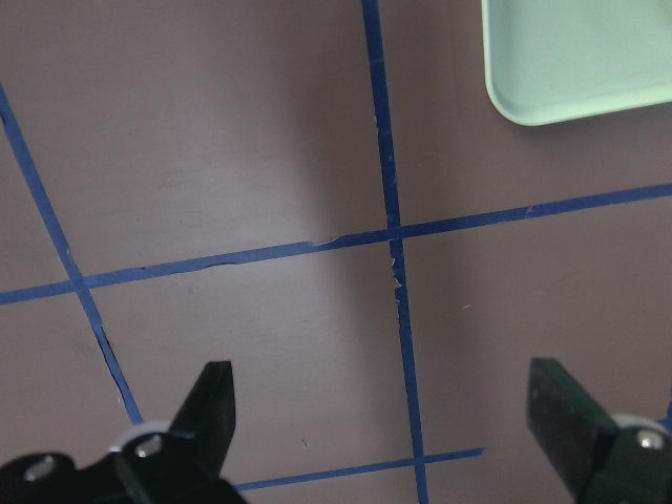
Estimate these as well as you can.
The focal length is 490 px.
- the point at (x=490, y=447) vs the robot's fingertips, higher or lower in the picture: lower
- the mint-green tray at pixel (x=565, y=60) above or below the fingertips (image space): above
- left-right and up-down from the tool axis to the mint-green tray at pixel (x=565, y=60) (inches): right by 5.1, up by 5.0
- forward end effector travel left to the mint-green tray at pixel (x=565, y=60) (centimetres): 19.4
